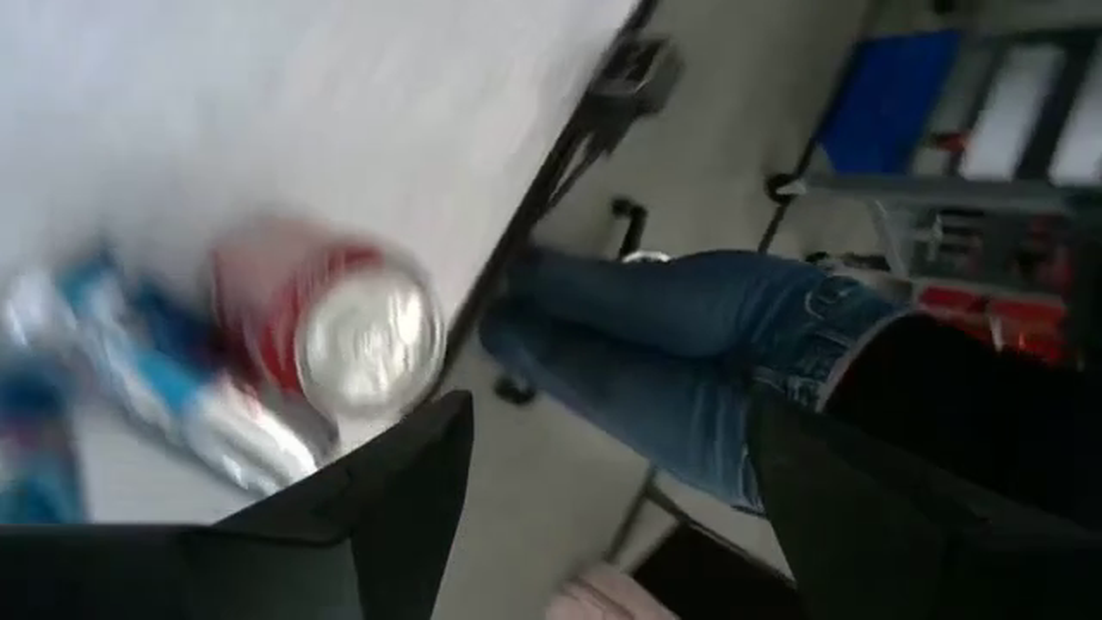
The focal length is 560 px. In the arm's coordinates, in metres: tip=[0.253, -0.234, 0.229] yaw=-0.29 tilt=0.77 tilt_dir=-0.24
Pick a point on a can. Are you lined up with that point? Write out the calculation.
Can: at (328, 309)
Where the gripper would land if lowered straight down: (362, 301)
Gap right in the image ≈ -0.011 m
Gap up in the image ≈ 0.000 m
Image right, in the arm's axes = (cos(yaw), sin(yaw)) = (cos(-0.29), sin(-0.29)) = (0.958, -0.286)
Image up, in the arm's axes = (-sin(yaw), cos(yaw)) = (0.286, 0.958)
Move = gap right * image right + gap up * image up = -0.011 * (0.958, -0.286) + 0.000 * (0.286, 0.958) = (-0.011, 0.003) m
Target = tip + move = (0.253, -0.234) + (-0.011, 0.003) = (0.242, -0.231) m
Length of the move = sqrt((-0.011)^2 + 0.003^2) = 0.011 m
Lined up (within 0.02 m)? 0.011 < 0.02, so yes
